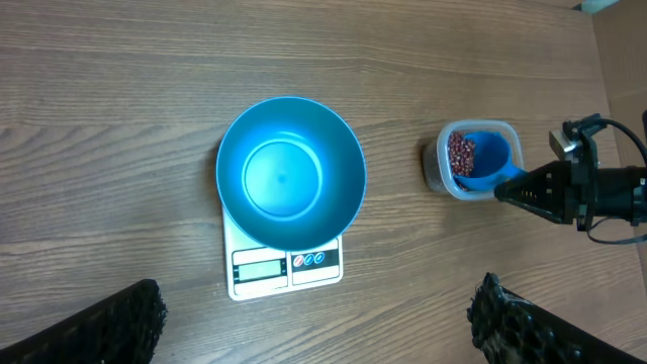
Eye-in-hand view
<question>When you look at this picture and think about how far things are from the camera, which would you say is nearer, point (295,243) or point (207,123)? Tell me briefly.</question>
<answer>Point (295,243) is the nearer one.</answer>
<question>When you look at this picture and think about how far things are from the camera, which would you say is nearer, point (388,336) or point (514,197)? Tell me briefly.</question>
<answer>Point (514,197) is the nearer one.</answer>
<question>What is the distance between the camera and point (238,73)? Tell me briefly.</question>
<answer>The depth is 44.5 cm.</answer>
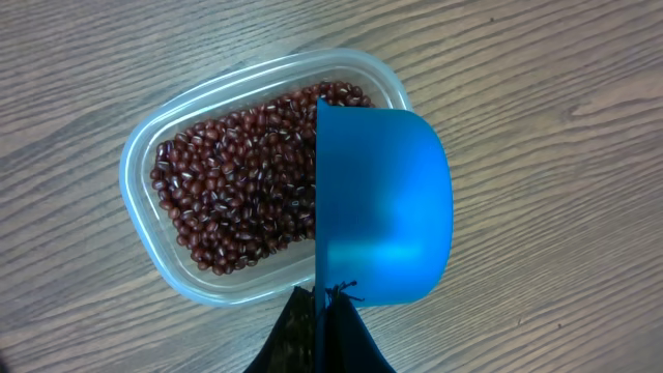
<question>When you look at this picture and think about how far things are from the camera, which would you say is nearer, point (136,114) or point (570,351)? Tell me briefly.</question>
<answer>Point (136,114) is the nearer one.</answer>
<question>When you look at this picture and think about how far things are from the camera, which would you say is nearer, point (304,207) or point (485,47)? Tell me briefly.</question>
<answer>Point (304,207) is the nearer one.</answer>
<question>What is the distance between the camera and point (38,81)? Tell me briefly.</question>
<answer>The depth is 21.8 cm.</answer>
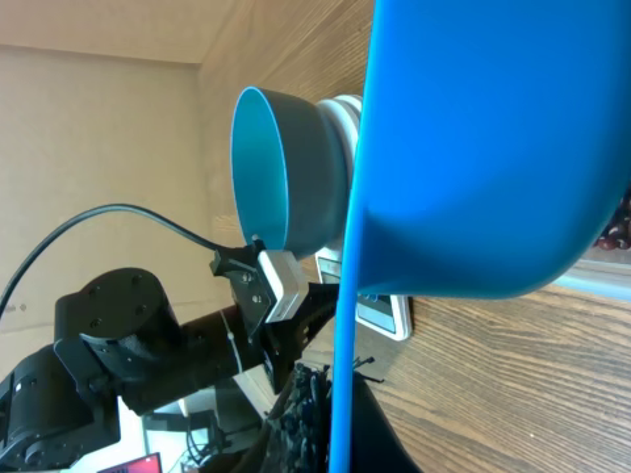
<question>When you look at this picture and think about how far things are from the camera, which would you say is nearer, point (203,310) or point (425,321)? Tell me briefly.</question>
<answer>Point (425,321) is the nearer one.</answer>
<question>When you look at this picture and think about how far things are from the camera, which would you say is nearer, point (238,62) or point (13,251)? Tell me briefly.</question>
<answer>Point (238,62) is the nearer one.</answer>
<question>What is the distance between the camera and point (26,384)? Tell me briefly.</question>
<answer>The depth is 31.8 cm.</answer>
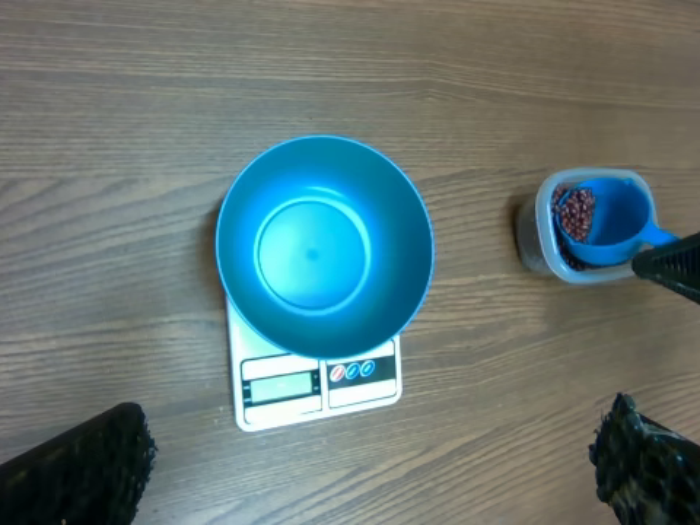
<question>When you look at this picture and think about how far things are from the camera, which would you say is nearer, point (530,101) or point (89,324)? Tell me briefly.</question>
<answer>Point (89,324) is the nearer one.</answer>
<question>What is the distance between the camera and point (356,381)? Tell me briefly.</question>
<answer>The depth is 43.5 cm.</answer>
